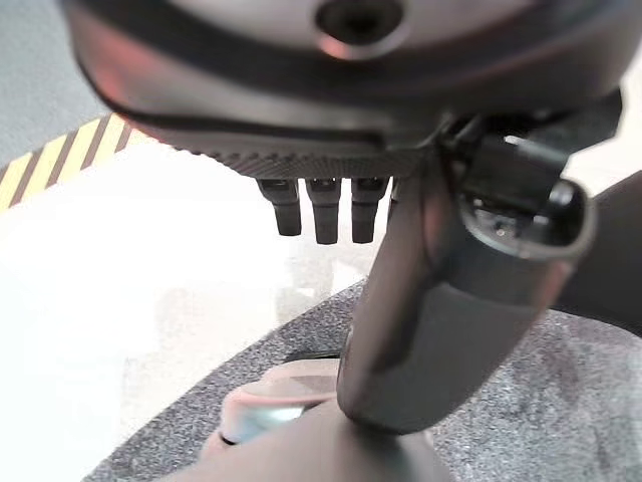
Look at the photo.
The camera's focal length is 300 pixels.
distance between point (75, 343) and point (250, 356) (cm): 26.6
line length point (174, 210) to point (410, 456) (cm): 53.5
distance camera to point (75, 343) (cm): 46.4
